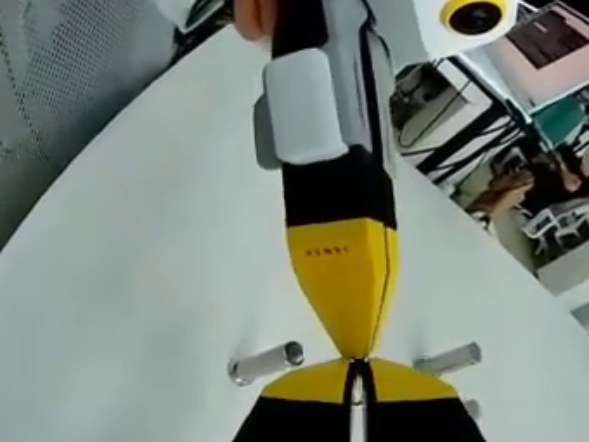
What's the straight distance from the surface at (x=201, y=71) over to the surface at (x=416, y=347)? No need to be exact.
Around 14 inches
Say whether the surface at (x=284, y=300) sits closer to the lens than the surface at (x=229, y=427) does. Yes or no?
No
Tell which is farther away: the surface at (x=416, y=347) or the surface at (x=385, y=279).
The surface at (x=416, y=347)
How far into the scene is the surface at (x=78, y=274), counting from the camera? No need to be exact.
Around 7 inches
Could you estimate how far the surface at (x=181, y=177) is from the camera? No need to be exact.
Around 11 inches
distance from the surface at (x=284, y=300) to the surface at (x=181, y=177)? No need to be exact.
Around 5 inches
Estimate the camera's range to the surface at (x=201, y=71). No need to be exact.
Around 14 inches
